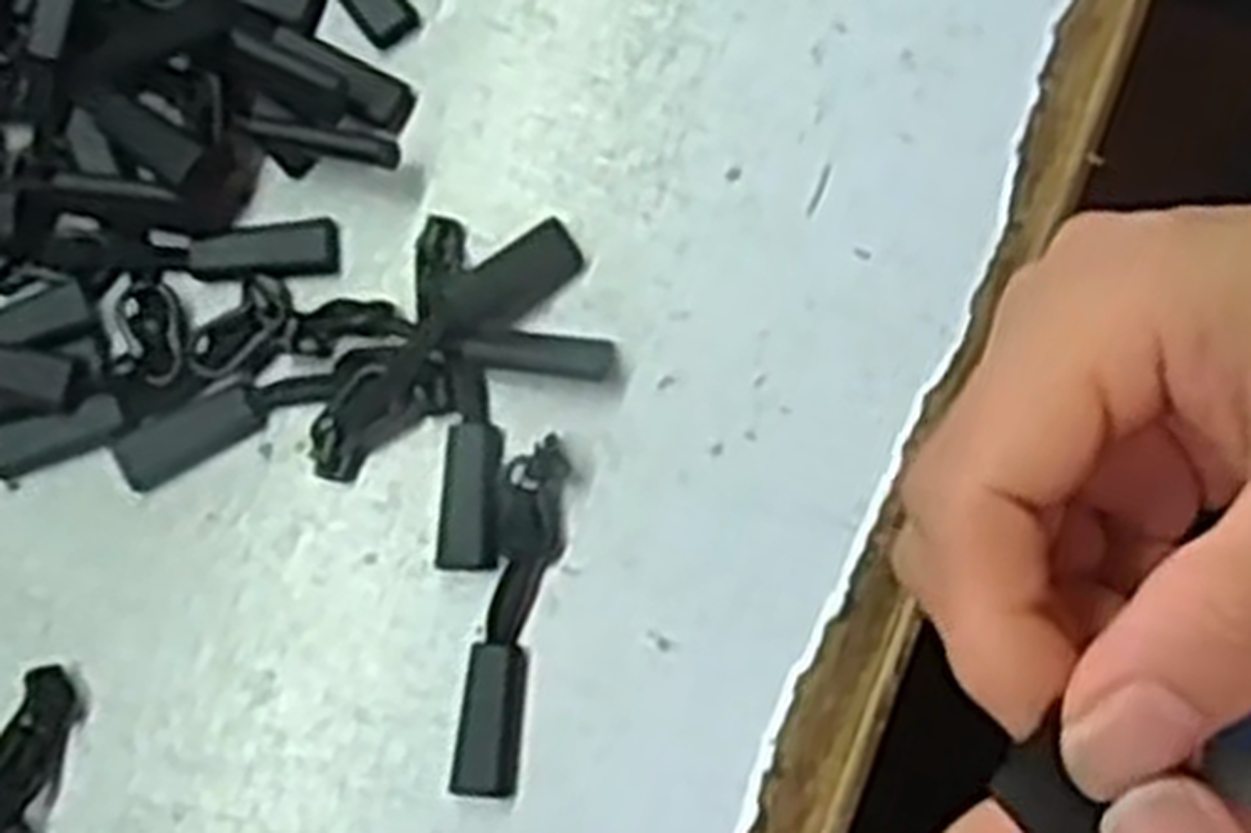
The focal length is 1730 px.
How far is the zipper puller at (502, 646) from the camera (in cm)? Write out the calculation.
Endpoints: (545, 436), (480, 796)
True size ~ 5.9 cm
Size in the image = sqrt((545 - 480)**2 + (796 - 436)**2) = 366 px
Depth = focal length * true size / size in the image = 1730 * 5.9 / 366 = 27.9 cm
